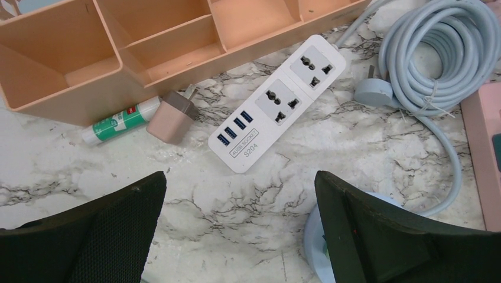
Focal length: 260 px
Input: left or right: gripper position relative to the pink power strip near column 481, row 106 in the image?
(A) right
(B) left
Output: (B) left
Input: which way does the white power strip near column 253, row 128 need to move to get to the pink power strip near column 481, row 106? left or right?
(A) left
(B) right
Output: (B) right
